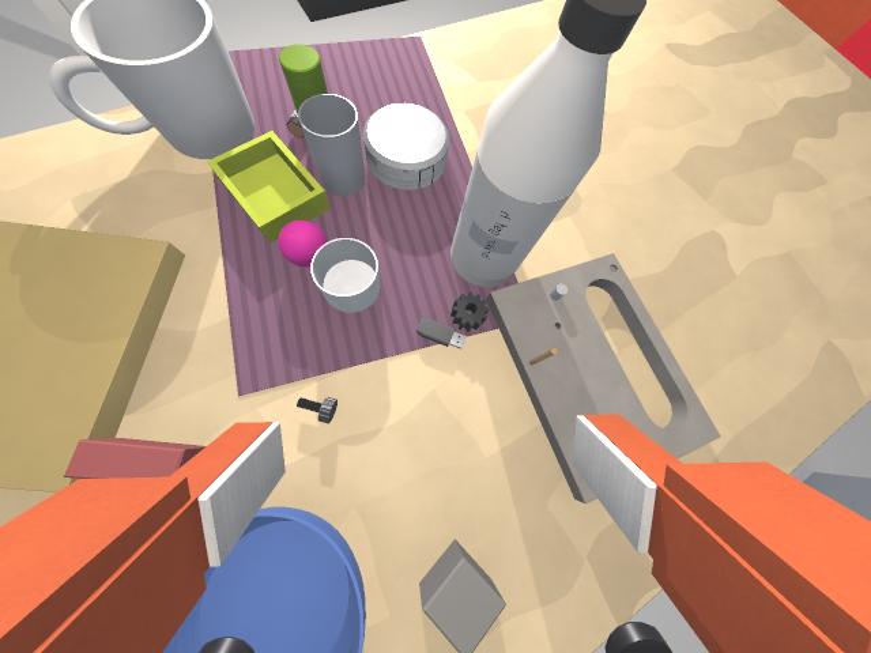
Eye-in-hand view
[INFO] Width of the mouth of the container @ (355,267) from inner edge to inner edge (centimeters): 5
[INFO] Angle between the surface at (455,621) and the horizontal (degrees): 0
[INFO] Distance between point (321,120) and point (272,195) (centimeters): 8
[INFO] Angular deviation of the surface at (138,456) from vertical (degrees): 90
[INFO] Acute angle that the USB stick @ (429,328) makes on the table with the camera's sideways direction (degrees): 20
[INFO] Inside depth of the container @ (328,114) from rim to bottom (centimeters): 7
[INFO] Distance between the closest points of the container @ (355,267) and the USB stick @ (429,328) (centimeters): 5
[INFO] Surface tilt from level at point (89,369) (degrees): 0
